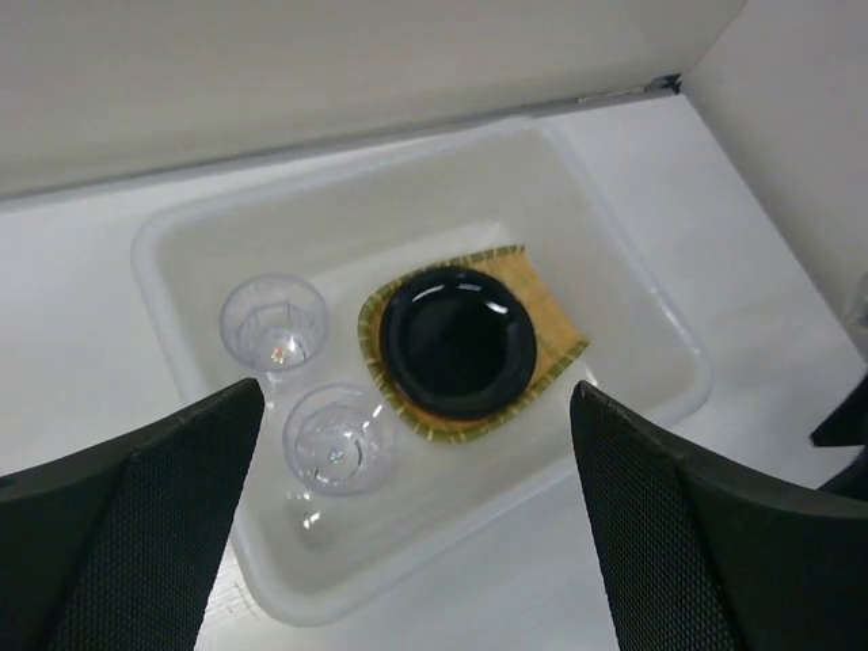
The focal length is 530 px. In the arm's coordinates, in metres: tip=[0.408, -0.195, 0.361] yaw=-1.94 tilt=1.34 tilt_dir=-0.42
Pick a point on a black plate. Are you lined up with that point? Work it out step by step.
Black plate: at (456, 341)
Where the gripper would land if lowered vertically: (335, 521)
Error right in the picture ≈ 0.094 m
Error up in the picture ≈ 0.159 m
Picture right, in the arm's axes = (cos(yaw), sin(yaw)) = (cos(-1.94), sin(-1.94)) = (-0.361, -0.933)
Picture up, in the arm's axes = (-sin(yaw), cos(yaw)) = (0.933, -0.361)
Move = error right × picture right + error up × picture up = 0.094 × (-0.361, -0.933) + 0.159 × (0.933, -0.361) = (0.114, -0.145) m
New position = tip + move = (0.408, -0.195) + (0.114, -0.145) = (0.522, -0.340) m
Length of the move = √(0.114² + (-0.145)²) = 0.184 m
Lined up (within 0.02 m)? 0.184 ≥ 0.02, so no
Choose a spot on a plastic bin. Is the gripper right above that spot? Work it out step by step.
Plastic bin: at (176, 231)
Where the gripper would land if lowered vertically: (335, 521)
Error right in the picture ≈ -0.140 m
Error up in the picture ≈ 0.182 m
Picture right, in the arm's axes = (cos(yaw), sin(yaw)) = (cos(-1.94), sin(-1.94)) = (-0.361, -0.933)
Picture up, in the arm's axes = (-sin(yaw), cos(yaw)) = (0.933, -0.361)
Move = error right × picture right + error up × picture up = -0.140 × (-0.361, -0.933) + 0.182 × (0.933, -0.361) = (0.220, 0.065) m
New position = tip + move = (0.408, -0.195) + (0.220, 0.065) = (0.628, -0.130) m
Length of the move = √(0.220² + 0.065²) = 0.229 m
Lined up (within 0.02 m)? 0.229 ≥ 0.02, so no
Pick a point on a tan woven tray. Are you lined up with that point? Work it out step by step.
Tan woven tray: at (554, 323)
Where the gripper would land if lowered vertically: (335, 521)
Error right in the picture ≈ 0.198 m
Error up in the picture ≈ 0.192 m
Picture right, in the arm's axes = (cos(yaw), sin(yaw)) = (cos(-1.94), sin(-1.94)) = (-0.361, -0.933)
Picture up, in the arm's axes = (-sin(yaw), cos(yaw)) = (0.933, -0.361)
Move = error right × picture right + error up × picture up = 0.198 × (-0.361, -0.933) + 0.192 × (0.933, -0.361) = (0.108, -0.254) m
New position = tip + move = (0.408, -0.195) + (0.108, -0.254) = (0.516, -0.449) m
Length of the move = √(0.108² + (-0.254)²) = 0.276 m
Lined up (within 0.02 m)? 0.276 ≥ 0.02, so no
